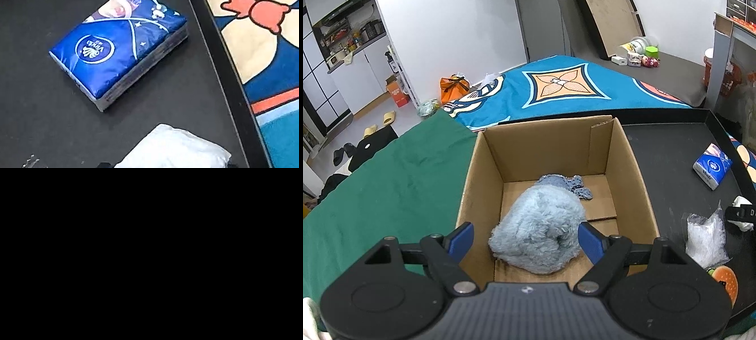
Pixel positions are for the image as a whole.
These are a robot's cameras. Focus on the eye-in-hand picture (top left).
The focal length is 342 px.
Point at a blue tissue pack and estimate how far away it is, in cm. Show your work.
Pixel: (120, 46)
Edges: (74, 81), (162, 4)
Size in the image = √((162 − 74)² + (81 − 4)²) = 117 px
Real size ≈ 6.8 cm
Depth = focal length × real size / size in the image = 342 × 6.8 / 117 = 19.9 cm
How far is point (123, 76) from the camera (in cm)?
18.2
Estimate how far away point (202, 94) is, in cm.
18.8
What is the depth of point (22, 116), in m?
0.20
